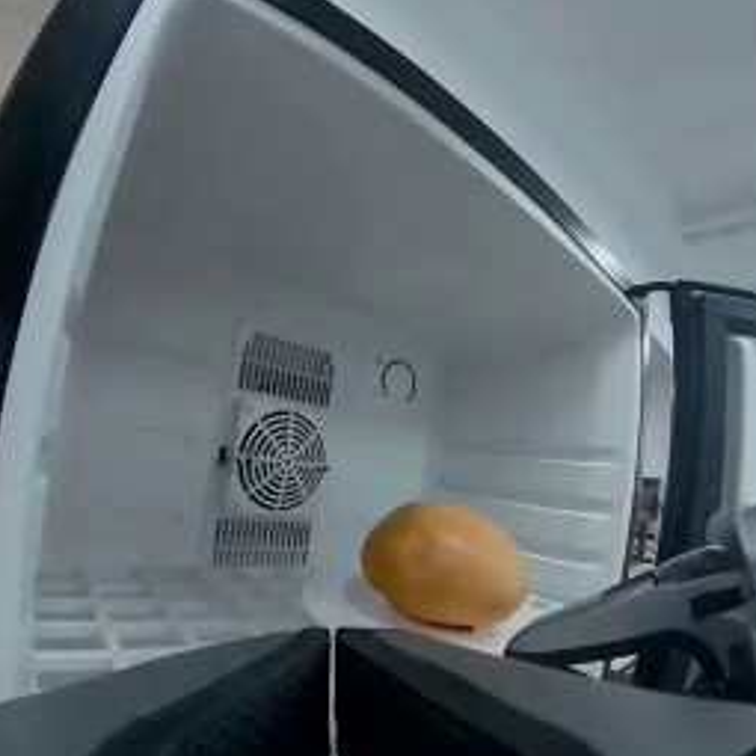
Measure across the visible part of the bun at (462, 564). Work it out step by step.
Actual size ≈ 9.2 cm
Opposite edges: (363, 564), (523, 564)
Apparent size = 523 − 363 = 160 px
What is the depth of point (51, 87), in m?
0.085
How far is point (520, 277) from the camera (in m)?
0.275
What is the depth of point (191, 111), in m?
0.158
